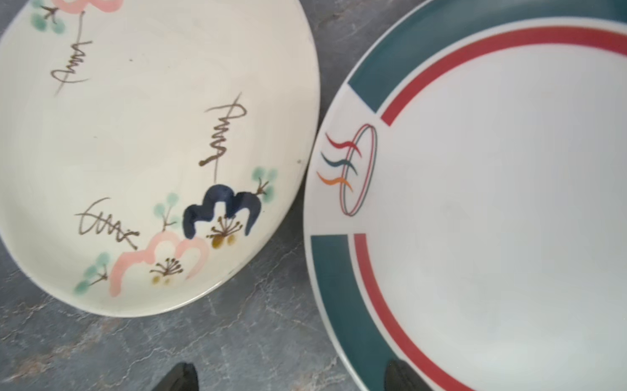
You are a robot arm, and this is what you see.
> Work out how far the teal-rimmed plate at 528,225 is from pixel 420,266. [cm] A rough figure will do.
About 5 cm, straight-line.
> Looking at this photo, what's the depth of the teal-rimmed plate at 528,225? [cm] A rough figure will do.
The camera is 13 cm from the teal-rimmed plate at 528,225.
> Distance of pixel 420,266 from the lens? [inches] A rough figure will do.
The depth is 5 in.
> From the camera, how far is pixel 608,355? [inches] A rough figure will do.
Approximately 5 in.
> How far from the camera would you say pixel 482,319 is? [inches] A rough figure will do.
Pixel 482,319 sits about 5 in away.
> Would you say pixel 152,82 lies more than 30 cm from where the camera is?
nope
